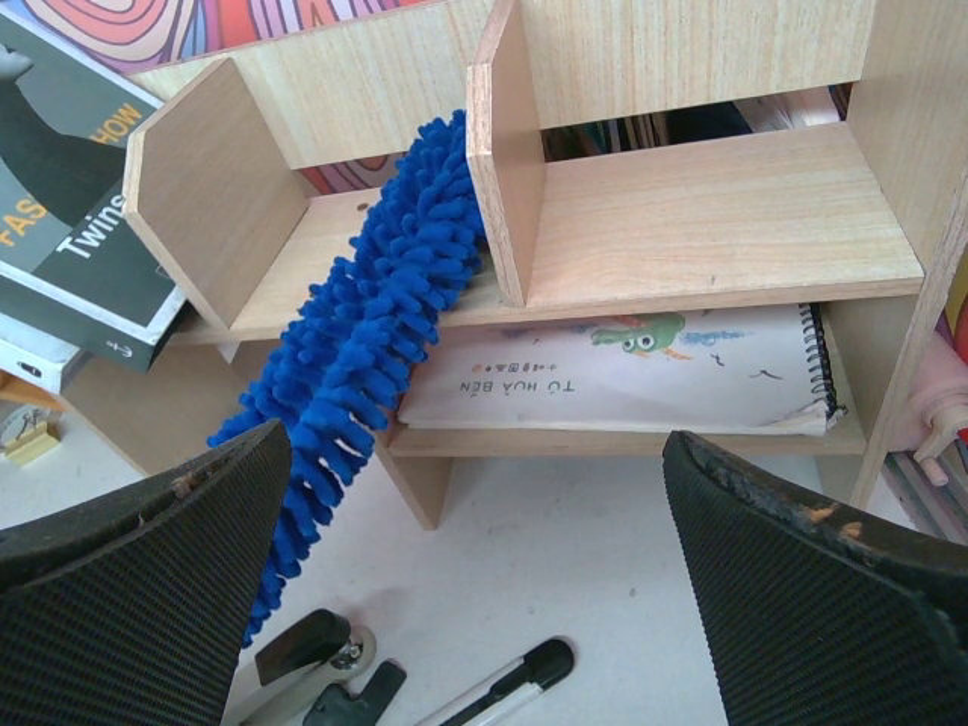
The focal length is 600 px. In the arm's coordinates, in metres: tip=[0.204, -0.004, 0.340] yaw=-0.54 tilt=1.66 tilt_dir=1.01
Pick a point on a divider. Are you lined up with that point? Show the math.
Divider: at (217, 203)
Where the gripper would land, going straight down: below the image
Error right in the image ≈ -0.173 m
Error up in the image ≈ 0.232 m
Image right, in the arm's axes = (cos(yaw), sin(yaw)) = (cos(-0.54), sin(-0.54)) = (0.858, -0.514)
Image up, in the arm's axes = (-sin(yaw), cos(yaw)) = (0.514, 0.858)
Move = error right * image right + error up * image up = -0.173 * (0.858, -0.514) + 0.232 * (0.514, 0.858) = (-0.029, 0.288) m
New position = tip + move = (0.204, -0.004) + (-0.029, 0.288) = (0.175, 0.284) m
Length of the move = sqrt((-0.029)^2 + 0.288^2) = 0.289 m
Lined up (within 0.02 m)? 0.289 >= 0.02, so no
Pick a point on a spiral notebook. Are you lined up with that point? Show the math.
Spiral notebook: at (747, 369)
Where the gripper would land, going straight down: below the image
Error right in the image ≈ 0.128 m
Error up in the image ≈ 0.178 m
Image right, in the arm's axes = (cos(yaw), sin(yaw)) = (cos(-0.54), sin(-0.54)) = (0.858, -0.514)
Image up, in the arm's axes = (-sin(yaw), cos(yaw)) = (0.514, 0.858)
Move = error right * image right + error up * image up = 0.128 * (0.858, -0.514) + 0.178 * (0.514, 0.858) = (0.201, 0.087) m
New position = tip + move = (0.204, -0.004) + (0.201, 0.087) = (0.405, 0.083) m
Length of the move = sqrt(0.201^2 + 0.087^2) = 0.219 m
Lined up (within 0.02 m)? 0.219 >= 0.02, so no
